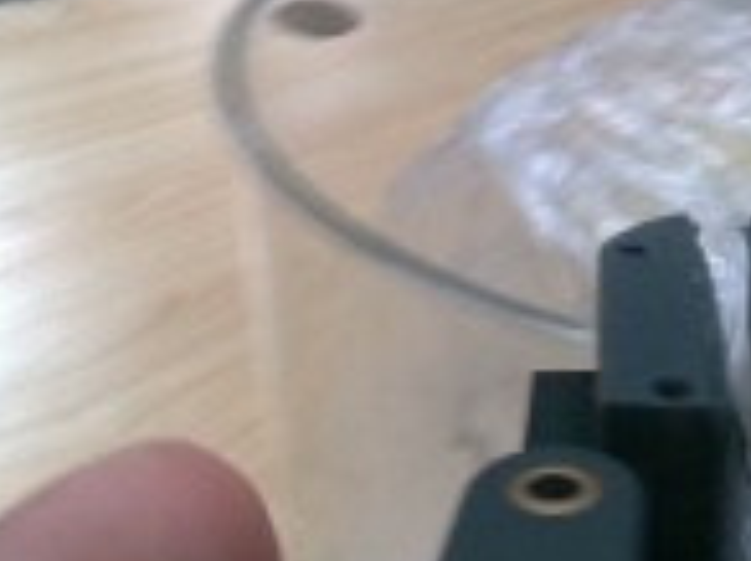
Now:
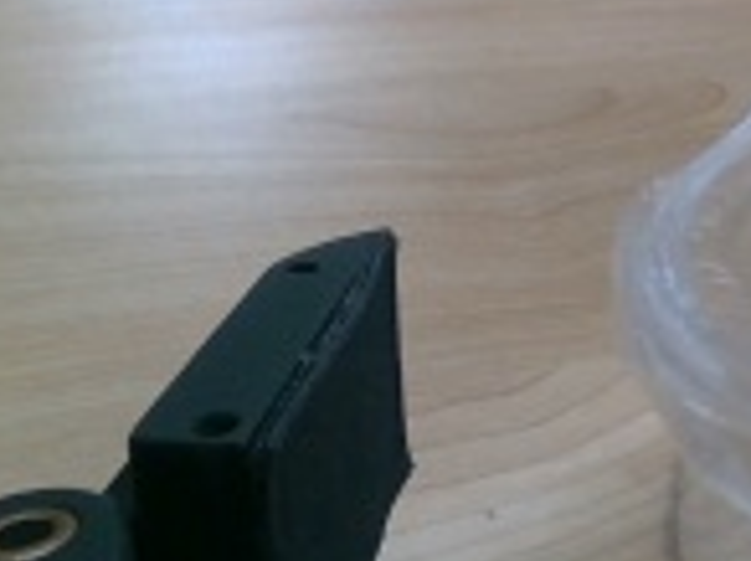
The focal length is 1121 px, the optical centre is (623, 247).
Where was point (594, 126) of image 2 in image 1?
[168, 329]
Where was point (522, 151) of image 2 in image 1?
[100, 376]
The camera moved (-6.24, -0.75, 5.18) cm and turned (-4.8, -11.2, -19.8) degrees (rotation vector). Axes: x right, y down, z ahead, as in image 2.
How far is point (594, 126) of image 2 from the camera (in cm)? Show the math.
In image 1: (168, 329)
Lens distortion: small
Without the rotation = (168, 329) rotated by (4.8, 11.2, 19.8) degrees = (417, 121)
Disparity in x = 417 - 594 = -177 px
Pixels from centre = 417 - 623 = -206 px
Depth = (focal length * move right - pixels from centre * move ahead) / disparity = (1121 * (-6.24) - (-206) * 5.18) / (-177) = (-6995.04 - (-1067.08)) / (-177) = -5927.96 / (-177) = 33.5 cm
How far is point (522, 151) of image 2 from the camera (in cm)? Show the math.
In image 1: (100, 376)
Lens distortion: small
Without the rotation = (100, 376) rotated by (4.8, 11.2, 19.8) degrees = (348, 142)
Disparity in x = 348 - 522 = -174 px
Pixels from centre = 348 - 623 = -275 px
Depth = (focal length * move right - pixels from centre * move ahead) / disparity = (1121 * (-6.24) - (-275) * 5.18) / (-174) = (-6995.04 - (-1424.5)) / (-174) = -5570.54 / (-174) = 32.0 cm
